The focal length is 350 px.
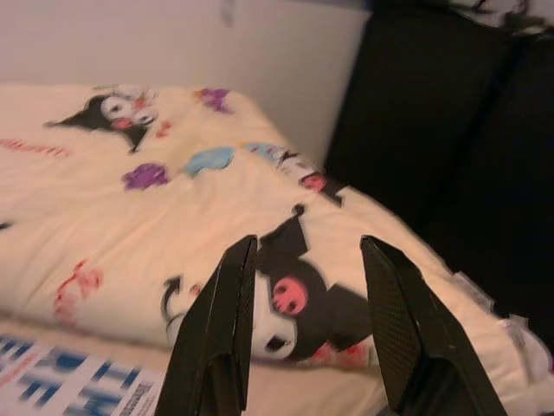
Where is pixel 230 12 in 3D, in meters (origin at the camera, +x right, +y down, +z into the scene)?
(-0.120, -0.477, 0.876)

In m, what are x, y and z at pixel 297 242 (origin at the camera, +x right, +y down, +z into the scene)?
(0.023, 0.047, 0.429)

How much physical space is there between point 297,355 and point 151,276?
17.7 cm

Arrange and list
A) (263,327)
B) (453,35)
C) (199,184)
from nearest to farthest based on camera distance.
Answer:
1. (263,327)
2. (199,184)
3. (453,35)

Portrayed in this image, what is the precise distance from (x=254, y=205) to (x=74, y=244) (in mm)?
219

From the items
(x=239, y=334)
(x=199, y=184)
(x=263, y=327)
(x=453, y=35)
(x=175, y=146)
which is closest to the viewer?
(x=239, y=334)

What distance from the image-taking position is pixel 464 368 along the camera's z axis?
65mm

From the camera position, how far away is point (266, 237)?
0.438 m

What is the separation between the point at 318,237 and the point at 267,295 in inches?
4.05

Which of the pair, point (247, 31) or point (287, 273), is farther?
point (247, 31)

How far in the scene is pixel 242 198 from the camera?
484 mm

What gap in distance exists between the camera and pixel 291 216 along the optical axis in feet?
1.524

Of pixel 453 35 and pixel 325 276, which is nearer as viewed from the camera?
pixel 325 276

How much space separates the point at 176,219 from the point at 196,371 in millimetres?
396

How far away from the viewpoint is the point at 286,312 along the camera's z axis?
0.370m

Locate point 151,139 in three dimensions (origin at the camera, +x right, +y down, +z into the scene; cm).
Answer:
(-25.5, -13.0, 70.7)

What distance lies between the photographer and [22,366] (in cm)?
34.8

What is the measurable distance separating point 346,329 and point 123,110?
25.84 inches

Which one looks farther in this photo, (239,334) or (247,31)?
(247,31)

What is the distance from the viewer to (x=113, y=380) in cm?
35.2

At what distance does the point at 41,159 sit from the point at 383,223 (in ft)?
1.862

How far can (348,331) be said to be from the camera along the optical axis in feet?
1.198

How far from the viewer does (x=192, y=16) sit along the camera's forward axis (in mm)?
839
